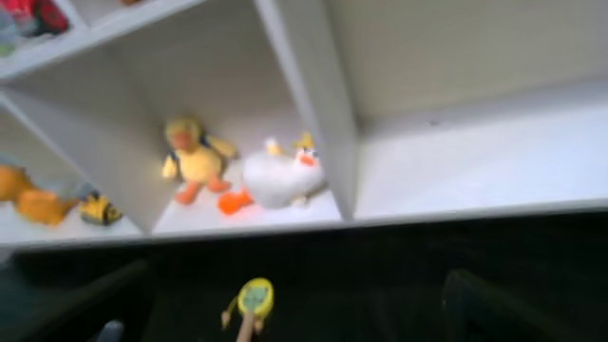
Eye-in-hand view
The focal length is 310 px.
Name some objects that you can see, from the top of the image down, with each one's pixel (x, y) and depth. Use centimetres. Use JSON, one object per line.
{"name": "yellow plush duck", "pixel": [198, 156], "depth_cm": 50.6}
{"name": "white plush duck", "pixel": [272, 179], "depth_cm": 39.3}
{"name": "orange plush toy", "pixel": [38, 205], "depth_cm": 56.0}
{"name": "yellow black striped toy", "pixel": [96, 209], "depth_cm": 50.8}
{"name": "yellow rattle drum", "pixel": [255, 300], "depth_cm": 43.3}

